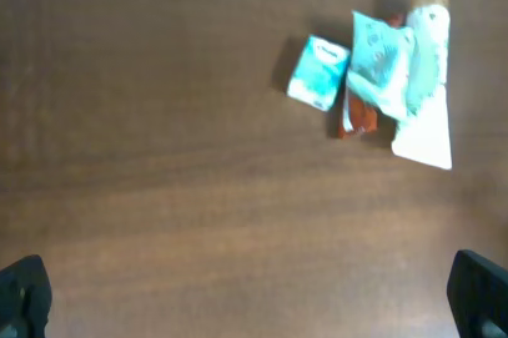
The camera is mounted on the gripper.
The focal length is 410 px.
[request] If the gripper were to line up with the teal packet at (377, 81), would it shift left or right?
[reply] right
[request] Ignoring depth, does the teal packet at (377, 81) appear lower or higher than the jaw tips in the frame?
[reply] higher
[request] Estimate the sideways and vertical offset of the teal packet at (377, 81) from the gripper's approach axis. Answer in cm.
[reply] 13.3 right, 6.7 down
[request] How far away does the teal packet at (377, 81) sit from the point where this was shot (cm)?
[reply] 42.7
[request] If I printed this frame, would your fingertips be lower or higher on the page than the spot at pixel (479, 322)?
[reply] higher
